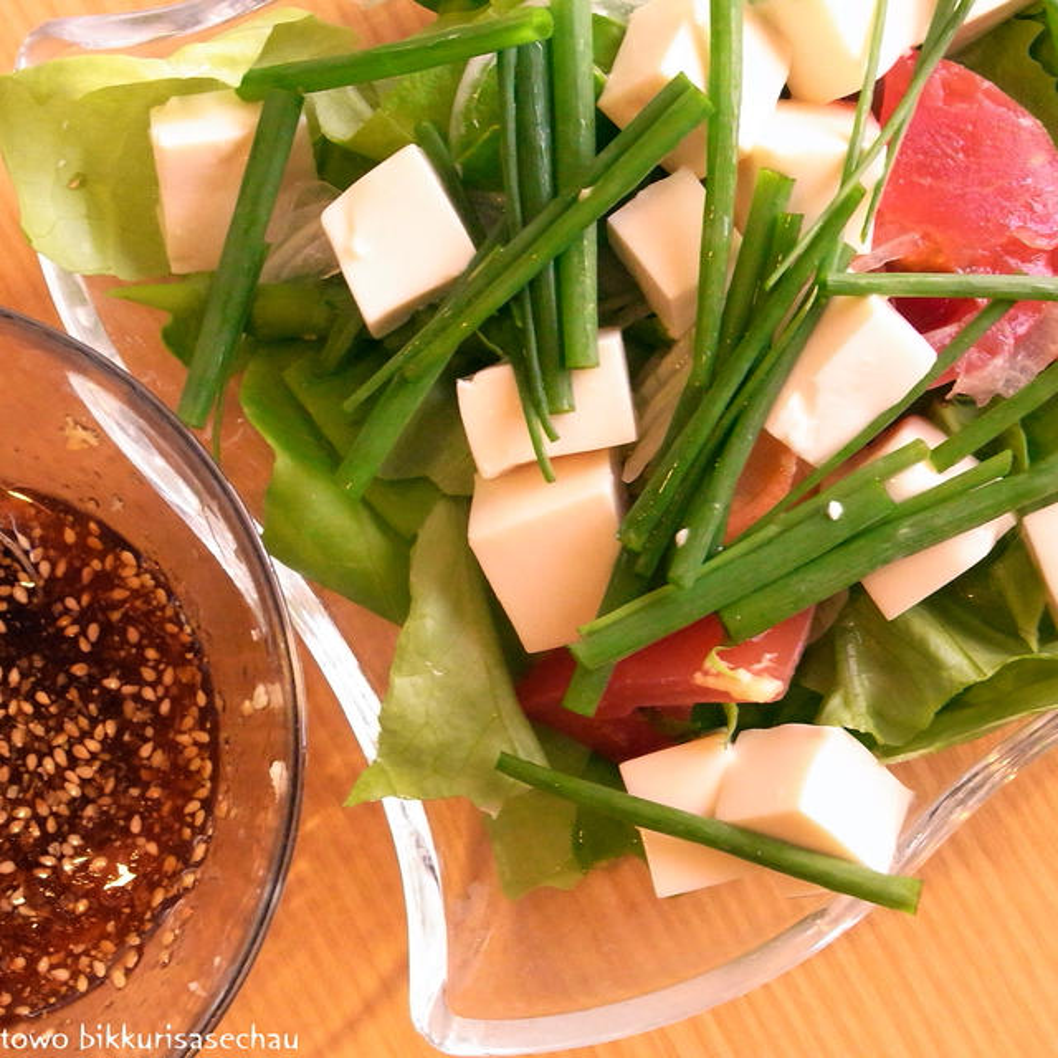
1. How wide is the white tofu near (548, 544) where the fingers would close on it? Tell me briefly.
About 0.019 metres.
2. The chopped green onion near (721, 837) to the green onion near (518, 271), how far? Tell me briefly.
About 0.074 metres.
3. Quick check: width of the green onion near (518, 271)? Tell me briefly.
About 0.006 metres, judging by the image.
